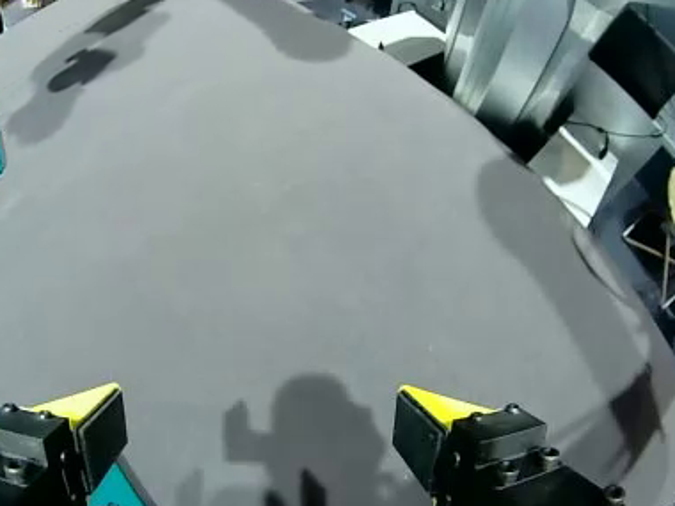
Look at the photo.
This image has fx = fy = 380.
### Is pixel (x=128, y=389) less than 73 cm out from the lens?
Yes

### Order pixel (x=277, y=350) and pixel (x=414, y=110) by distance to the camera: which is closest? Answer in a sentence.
That would be pixel (x=277, y=350).

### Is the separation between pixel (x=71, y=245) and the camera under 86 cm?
Yes

